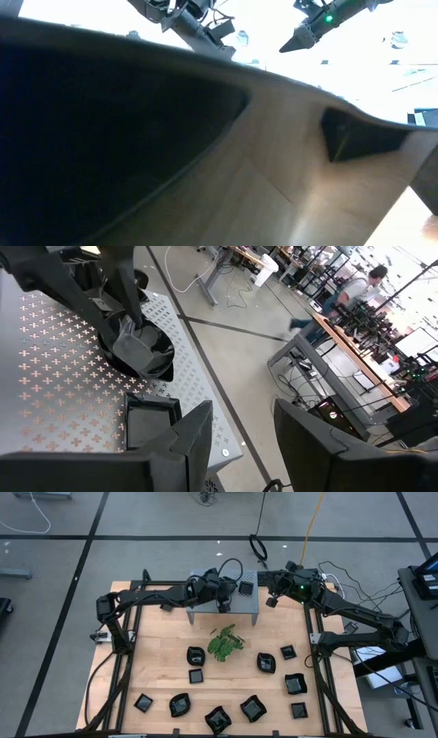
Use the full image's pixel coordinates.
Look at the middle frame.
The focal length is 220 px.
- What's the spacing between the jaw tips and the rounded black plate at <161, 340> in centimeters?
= 19.7
